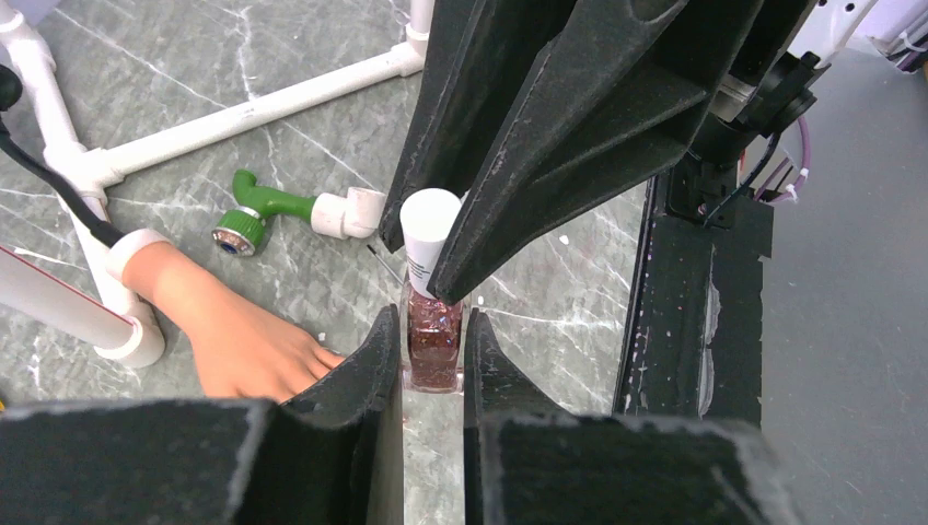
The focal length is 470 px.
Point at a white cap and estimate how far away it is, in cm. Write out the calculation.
Position in the image: (430, 208)
Edge pixels: (410, 279), (436, 188)
Apparent span = sqrt((436 - 410)^2 + (279 - 188)^2) = 95 px
Real span: about 2.5 cm
Distance from the camera = focal length * real span / apparent span = 470 * 2.5 / 95 = 12.4 cm
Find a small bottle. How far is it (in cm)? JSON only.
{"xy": [433, 323], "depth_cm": 13.1}
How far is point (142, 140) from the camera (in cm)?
44.4
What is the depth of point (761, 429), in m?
0.399
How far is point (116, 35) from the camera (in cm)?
53.1
